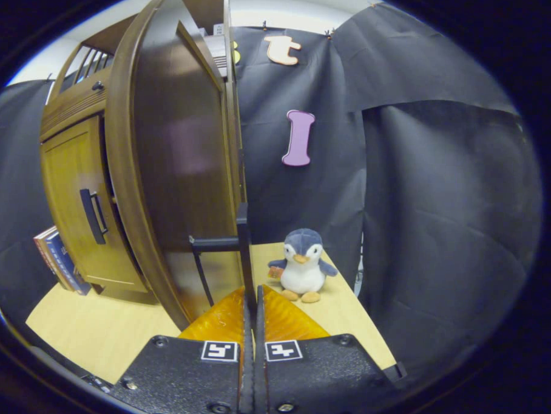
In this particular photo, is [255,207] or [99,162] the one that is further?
[255,207]

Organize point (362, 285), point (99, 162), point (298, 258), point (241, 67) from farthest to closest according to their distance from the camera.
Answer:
point (362, 285) > point (241, 67) > point (298, 258) > point (99, 162)

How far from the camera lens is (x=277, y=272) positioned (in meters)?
0.370

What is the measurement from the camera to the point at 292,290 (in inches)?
13.59

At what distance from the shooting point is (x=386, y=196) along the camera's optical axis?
20.94 inches

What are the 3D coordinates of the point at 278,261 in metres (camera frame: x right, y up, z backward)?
(0.008, -0.122, -0.374)

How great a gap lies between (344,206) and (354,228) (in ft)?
0.361

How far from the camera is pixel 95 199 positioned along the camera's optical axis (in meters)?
0.197

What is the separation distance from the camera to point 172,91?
3.23 inches

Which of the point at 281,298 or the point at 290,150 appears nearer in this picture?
the point at 281,298

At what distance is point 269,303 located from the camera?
0.374 ft

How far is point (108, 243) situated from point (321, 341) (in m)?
0.347

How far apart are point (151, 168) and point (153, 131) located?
0.072 ft

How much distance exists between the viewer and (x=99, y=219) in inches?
8.18

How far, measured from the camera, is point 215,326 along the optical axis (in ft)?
0.269

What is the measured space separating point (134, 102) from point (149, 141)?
0.024m

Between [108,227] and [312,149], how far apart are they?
2.007ft

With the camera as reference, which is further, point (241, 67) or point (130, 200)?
point (241, 67)

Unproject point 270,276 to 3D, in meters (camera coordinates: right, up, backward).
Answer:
(-0.006, -0.160, -0.375)

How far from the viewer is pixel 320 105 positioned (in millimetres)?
579

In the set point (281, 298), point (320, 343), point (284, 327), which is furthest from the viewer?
point (281, 298)

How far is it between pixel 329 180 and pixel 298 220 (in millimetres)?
197

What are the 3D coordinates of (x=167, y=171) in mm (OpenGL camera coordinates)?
(-56, 22, -90)
